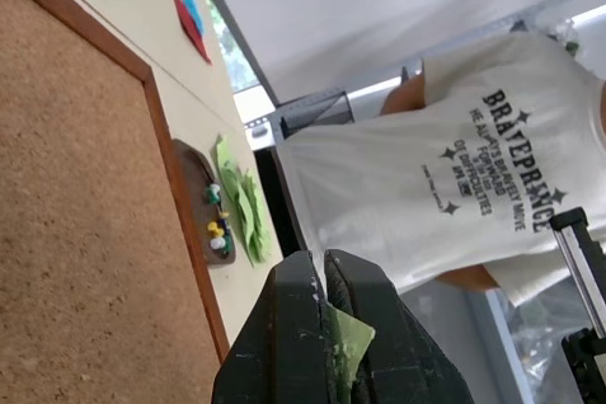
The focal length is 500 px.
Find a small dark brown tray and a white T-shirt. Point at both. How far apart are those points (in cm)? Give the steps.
Small dark brown tray: pixel (197, 172), depth ≈ 37.2 cm
White T-shirt: pixel (451, 184), depth ≈ 87.8 cm
Offset across the image ≈ 37.3 cm
Depth offset = 87.8 − 37.2 = 50.6 cm
Distance = √(offset across the image² + depth offset²) = √(37.3² + 50.6²) = 62.9 cm
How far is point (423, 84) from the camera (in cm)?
99.5
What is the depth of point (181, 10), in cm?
51.4
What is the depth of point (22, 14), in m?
0.189
